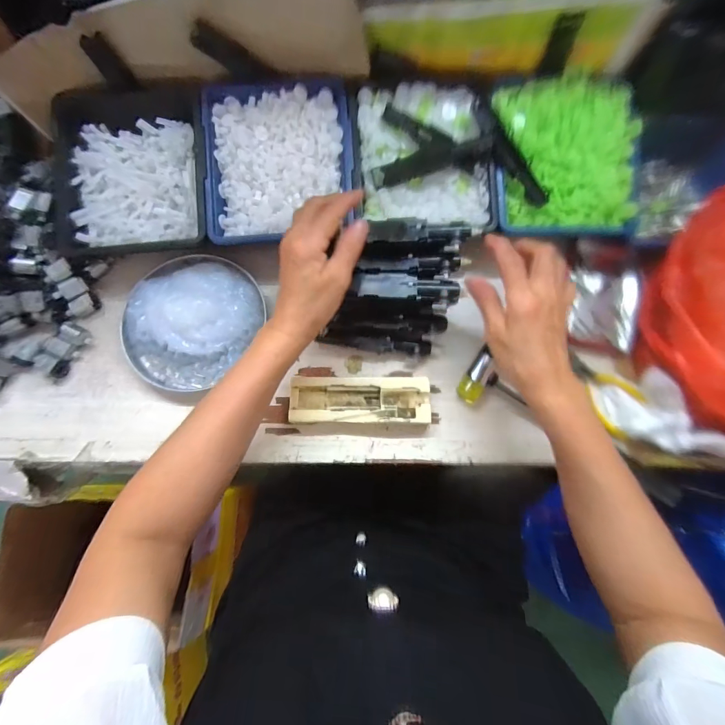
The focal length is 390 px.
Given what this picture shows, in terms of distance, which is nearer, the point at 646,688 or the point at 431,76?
the point at 646,688

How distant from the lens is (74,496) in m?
0.43

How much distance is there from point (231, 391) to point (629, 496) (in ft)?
1.03

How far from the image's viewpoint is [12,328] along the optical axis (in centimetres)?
40.5

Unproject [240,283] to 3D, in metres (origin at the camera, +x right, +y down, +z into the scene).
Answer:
(-0.130, -0.084, 0.416)

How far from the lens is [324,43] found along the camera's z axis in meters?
0.40

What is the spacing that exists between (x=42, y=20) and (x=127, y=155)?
0.12 m

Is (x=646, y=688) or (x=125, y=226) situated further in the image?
(x=125, y=226)

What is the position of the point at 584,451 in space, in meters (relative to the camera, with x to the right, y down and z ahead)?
(0.171, 0.068, 0.302)

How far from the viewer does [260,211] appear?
0.40m

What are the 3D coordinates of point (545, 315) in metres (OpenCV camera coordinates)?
(0.141, -0.036, 0.302)

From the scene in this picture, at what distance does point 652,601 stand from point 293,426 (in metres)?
0.32

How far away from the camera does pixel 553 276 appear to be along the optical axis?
12.47 inches

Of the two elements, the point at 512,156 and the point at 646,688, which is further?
the point at 512,156

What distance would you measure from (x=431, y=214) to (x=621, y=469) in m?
0.29

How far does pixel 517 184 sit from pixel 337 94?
205 mm

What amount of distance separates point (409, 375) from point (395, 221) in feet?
0.51

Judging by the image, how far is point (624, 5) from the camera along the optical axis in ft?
1.12

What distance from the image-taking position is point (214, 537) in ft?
2.24

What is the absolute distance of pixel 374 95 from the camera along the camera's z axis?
0.40 m

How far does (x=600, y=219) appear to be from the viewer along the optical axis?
1.315 feet
